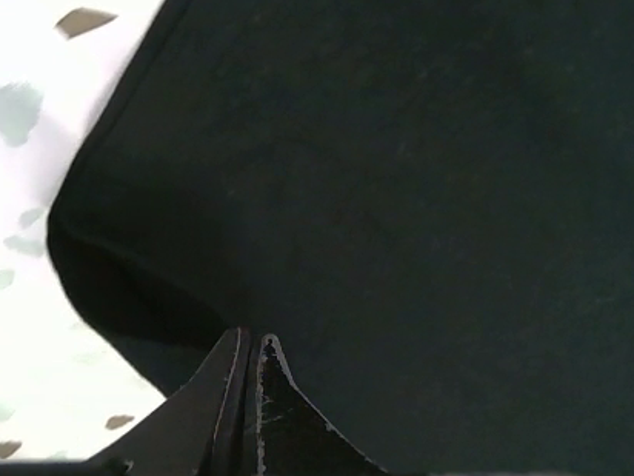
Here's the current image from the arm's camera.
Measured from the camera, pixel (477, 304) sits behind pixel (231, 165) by 64 millimeters.
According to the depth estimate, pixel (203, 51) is 204 millimeters from the camera.
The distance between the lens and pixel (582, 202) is 279 millimeters.
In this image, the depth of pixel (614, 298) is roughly 311 millimeters.
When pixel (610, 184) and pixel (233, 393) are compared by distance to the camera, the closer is pixel (233, 393).
